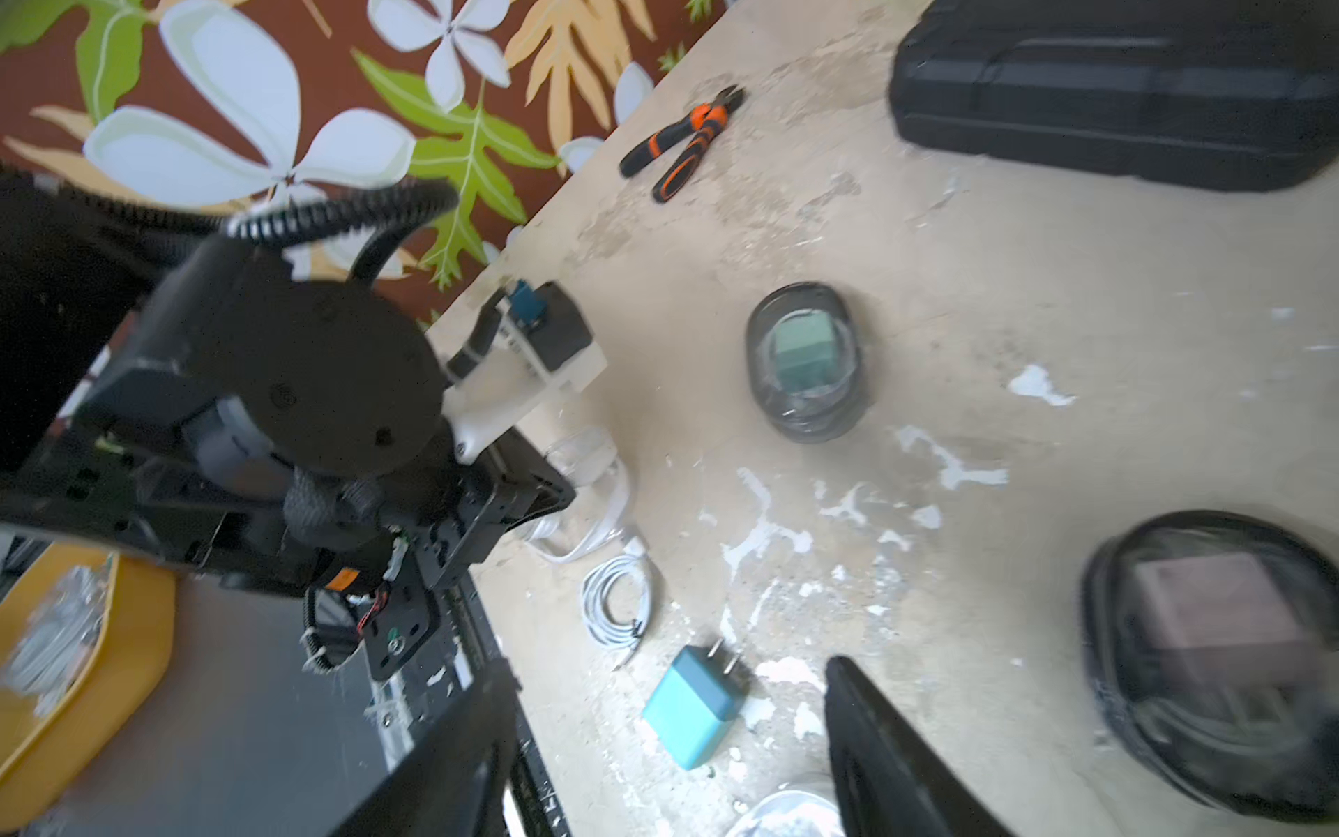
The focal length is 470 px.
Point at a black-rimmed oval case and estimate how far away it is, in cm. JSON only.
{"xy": [812, 428], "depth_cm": 31.2}
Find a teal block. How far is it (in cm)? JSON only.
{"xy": [801, 351], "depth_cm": 31.9}
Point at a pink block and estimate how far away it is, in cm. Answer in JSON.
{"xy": [1218, 624], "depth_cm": 18.8}
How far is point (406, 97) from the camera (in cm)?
52.3
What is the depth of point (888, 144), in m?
0.406
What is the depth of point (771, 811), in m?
0.222
